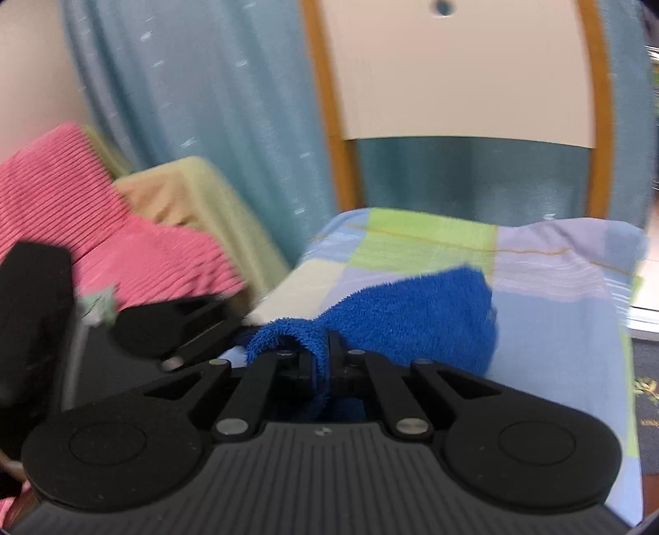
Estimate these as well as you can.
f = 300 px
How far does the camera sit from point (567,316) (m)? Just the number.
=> 0.217
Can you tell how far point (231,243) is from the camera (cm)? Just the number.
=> 57.0
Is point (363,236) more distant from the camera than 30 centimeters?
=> yes
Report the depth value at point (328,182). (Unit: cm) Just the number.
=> 63.3
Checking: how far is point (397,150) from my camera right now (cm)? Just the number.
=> 50.1
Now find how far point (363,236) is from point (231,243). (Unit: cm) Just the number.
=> 28.0
